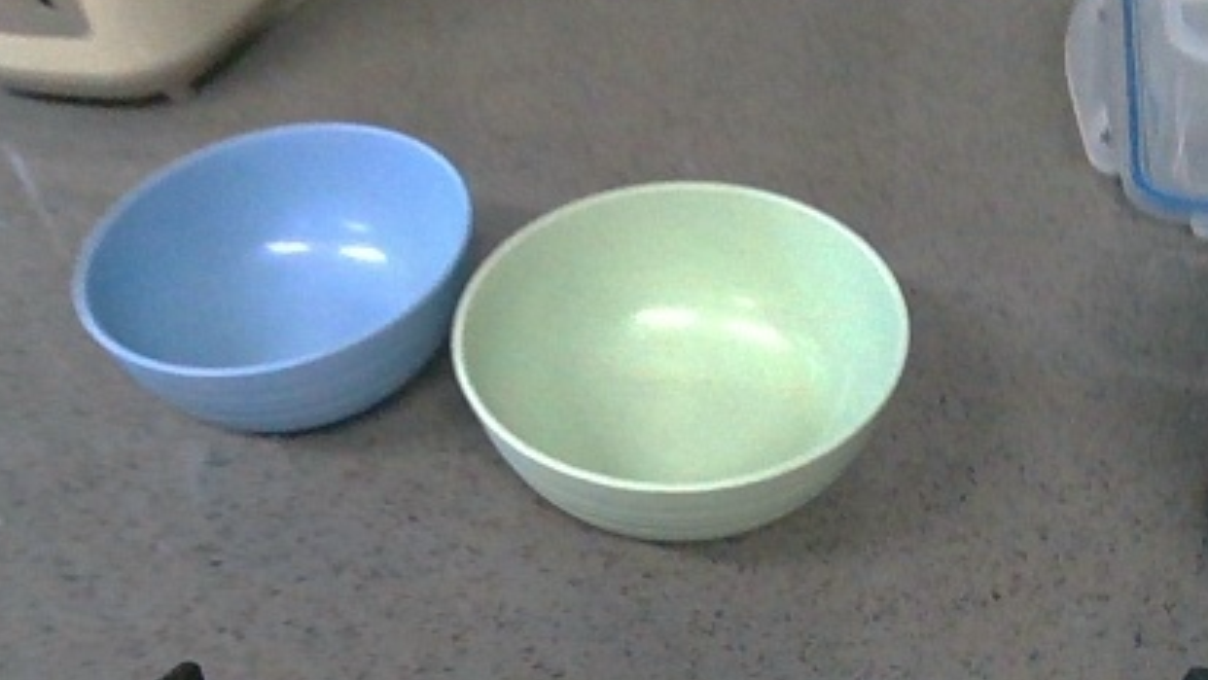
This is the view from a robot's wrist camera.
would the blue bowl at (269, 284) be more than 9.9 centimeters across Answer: yes
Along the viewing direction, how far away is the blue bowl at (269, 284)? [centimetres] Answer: ~43.6 centimeters
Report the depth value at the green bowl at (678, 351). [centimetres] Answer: ~39.9 centimeters
